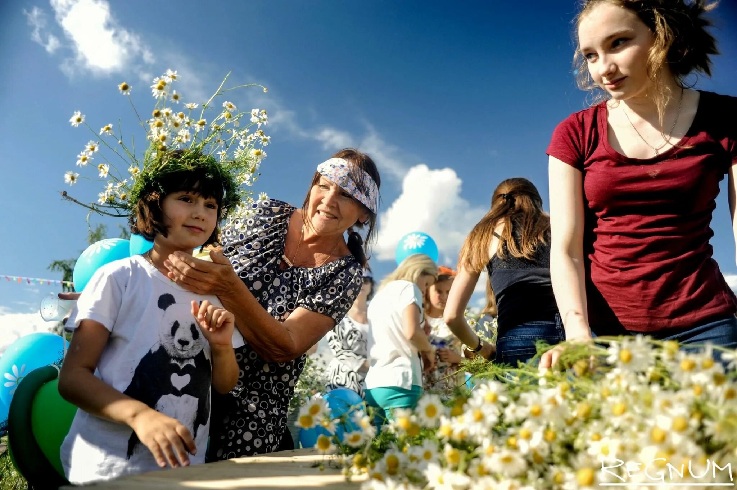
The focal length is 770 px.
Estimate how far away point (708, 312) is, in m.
1.340
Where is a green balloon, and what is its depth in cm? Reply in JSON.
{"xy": [51, 421], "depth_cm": 158.8}
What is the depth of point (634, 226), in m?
1.380
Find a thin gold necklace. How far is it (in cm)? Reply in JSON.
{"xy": [669, 132], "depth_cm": 138.9}
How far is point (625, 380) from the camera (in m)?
0.870
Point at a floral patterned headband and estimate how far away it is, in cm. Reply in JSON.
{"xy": [348, 184], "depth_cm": 188.5}
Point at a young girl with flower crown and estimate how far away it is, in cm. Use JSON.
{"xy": [153, 313], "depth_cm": 147.6}
